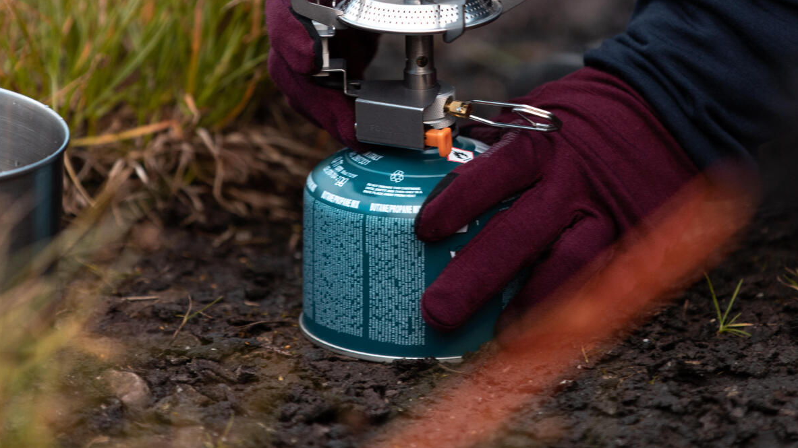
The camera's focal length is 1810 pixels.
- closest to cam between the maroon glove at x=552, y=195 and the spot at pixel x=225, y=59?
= maroon glove at x=552, y=195
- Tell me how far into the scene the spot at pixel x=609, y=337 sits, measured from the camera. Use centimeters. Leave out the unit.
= 101.7
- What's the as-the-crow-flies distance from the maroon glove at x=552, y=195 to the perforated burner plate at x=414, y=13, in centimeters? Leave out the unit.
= 13.0
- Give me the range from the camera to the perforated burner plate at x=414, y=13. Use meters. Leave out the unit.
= 0.934
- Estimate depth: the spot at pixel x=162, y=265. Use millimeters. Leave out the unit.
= 1129
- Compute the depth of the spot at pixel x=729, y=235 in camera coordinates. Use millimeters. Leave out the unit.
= 1128
